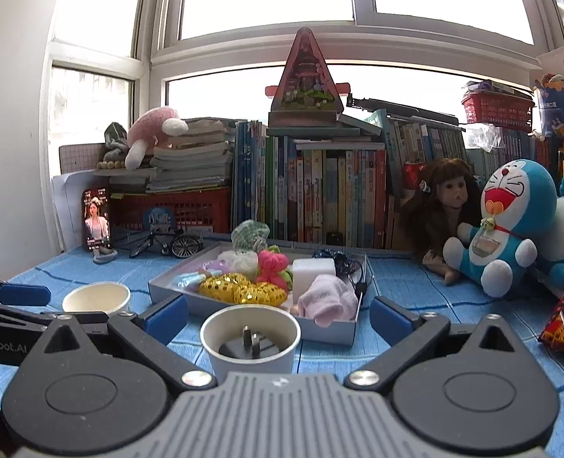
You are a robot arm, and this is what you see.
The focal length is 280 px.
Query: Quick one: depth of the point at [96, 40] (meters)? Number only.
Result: 0.579
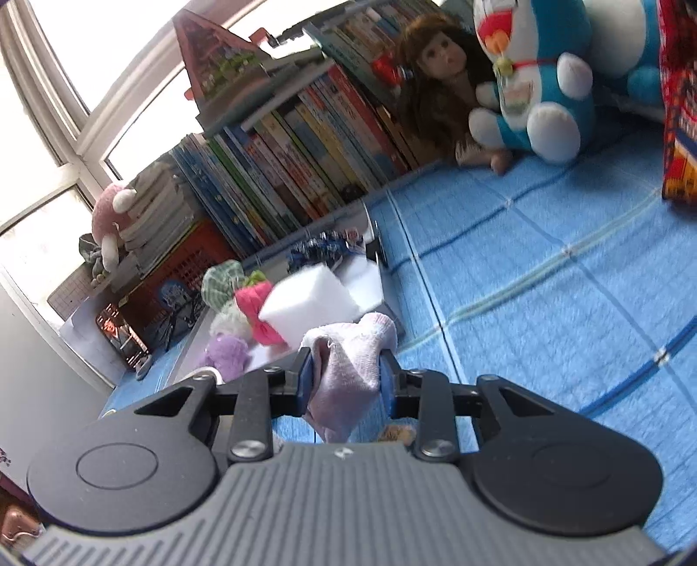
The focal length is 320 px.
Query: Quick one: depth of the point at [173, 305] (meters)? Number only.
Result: 0.663
